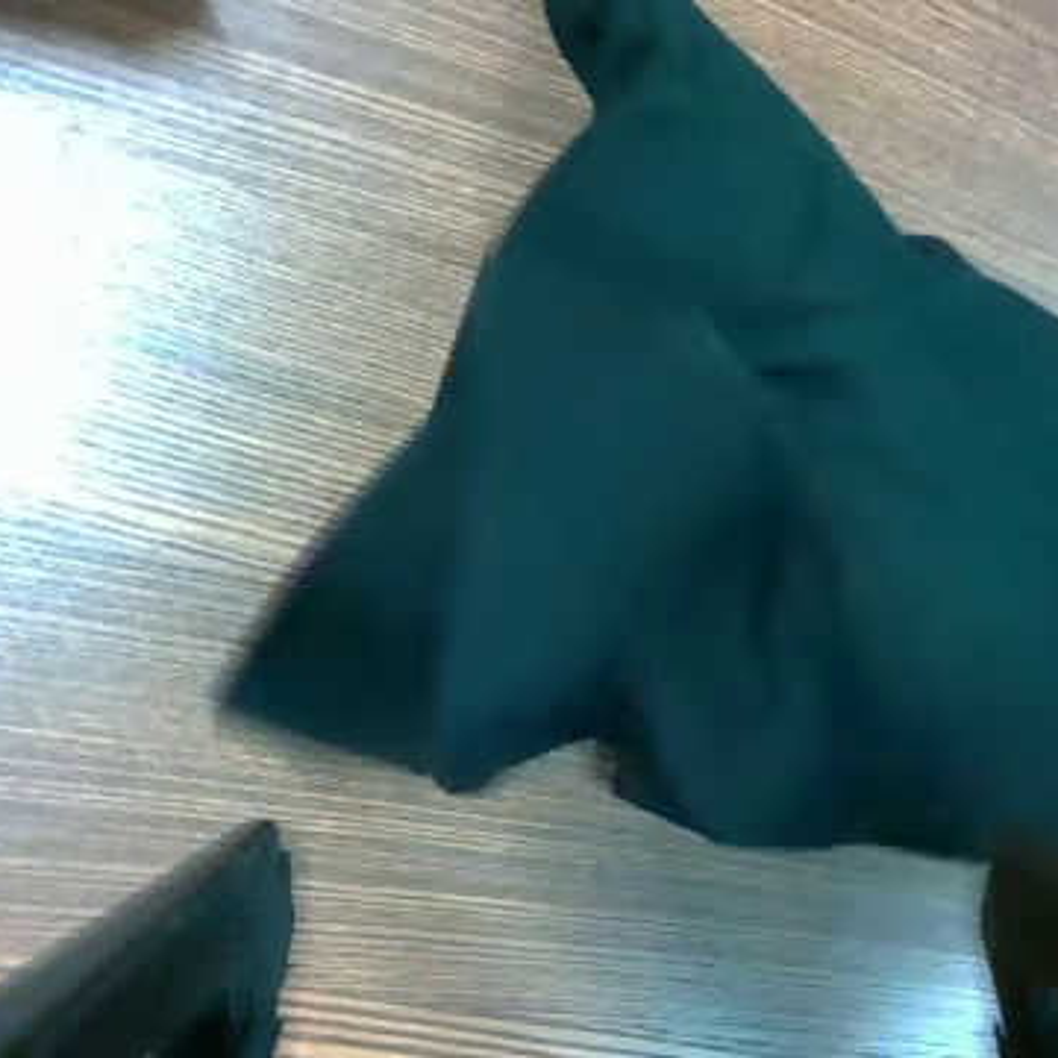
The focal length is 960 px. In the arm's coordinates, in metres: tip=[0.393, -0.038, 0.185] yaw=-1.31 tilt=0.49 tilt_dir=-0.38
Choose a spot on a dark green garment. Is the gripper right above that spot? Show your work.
Dark green garment: pixel (803, 533)
Going straight down, the gripper lands at: (438, 601)
Offset right in the image: about 0.116 m
Offset up in the image: about 0.019 m
Image right, in the arm's axes = (cos(yaw), sin(yaw)) = (cos(-1.31), sin(-1.31)) = (0.258, -0.966)
Image up, in the arm's axes = (-sin(yaw), cos(yaw)) = (0.966, 0.258)
Move = offset right * image right + offset up * image up = 0.116 * (0.258, -0.966) + 0.019 * (0.966, 0.258) = (0.048, -0.107) m
Goal = tip + move = (0.393, -0.038) + (0.048, -0.107) = (0.441, -0.145) m
Length of the move = sqrt(0.048^2 + (-0.107)^2) = 0.117 m
Lined up (within 0.02 m)? 0.117 >= 0.02, so no
